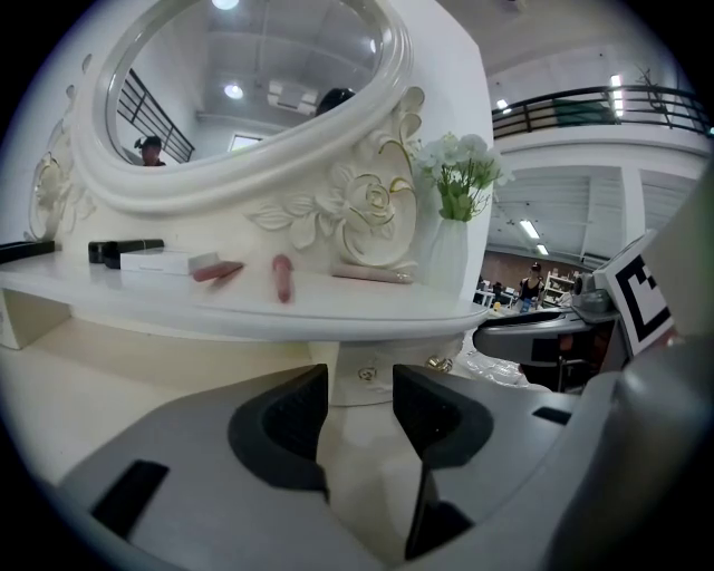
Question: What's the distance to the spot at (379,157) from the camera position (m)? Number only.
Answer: 0.188

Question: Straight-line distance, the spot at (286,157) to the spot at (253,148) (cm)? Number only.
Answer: 3.4

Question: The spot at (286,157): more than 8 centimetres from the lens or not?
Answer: Yes.

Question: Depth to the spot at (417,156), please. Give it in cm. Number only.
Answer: 20.4

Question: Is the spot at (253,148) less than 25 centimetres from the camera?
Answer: Yes.

